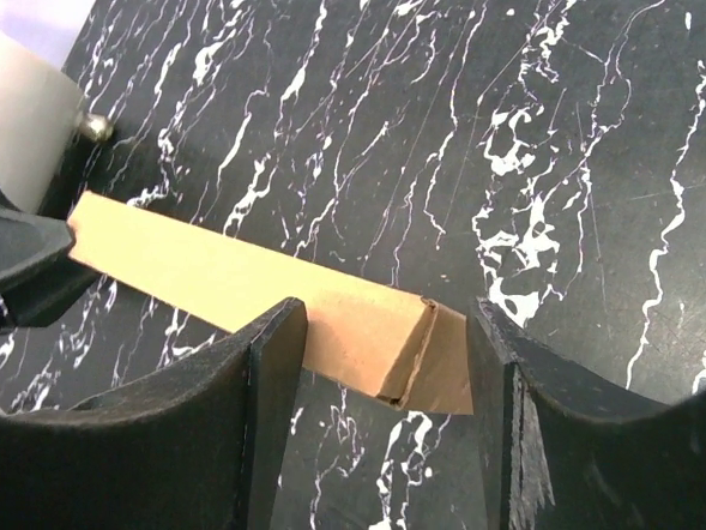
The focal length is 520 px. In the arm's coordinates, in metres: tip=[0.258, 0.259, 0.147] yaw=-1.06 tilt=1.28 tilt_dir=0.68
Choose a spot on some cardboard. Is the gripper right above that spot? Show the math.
Cardboard: pixel (385, 337)
Going straight down, the gripper lands at: (382, 309)
Gap right in the image ~ 0.003 m
Gap up in the image ~ -0.009 m
Image right, in the arm's axes = (cos(yaw), sin(yaw)) = (cos(-1.06), sin(-1.06)) = (0.489, -0.872)
Image up, in the arm's axes = (-sin(yaw), cos(yaw)) = (0.872, 0.489)
Move = gap right * image right + gap up * image up = 0.003 * (0.489, -0.872) + (-0.009) * (0.872, 0.489) = (-0.006, -0.007) m
Target = tip + move = (0.258, 0.259) + (-0.006, -0.007) = (0.252, 0.252) m
Length of the move = sqrt((-0.006)**2 + (-0.007)**2) = 0.009 m
Lined up (within 0.02 m)? 0.009 < 0.02, so yes
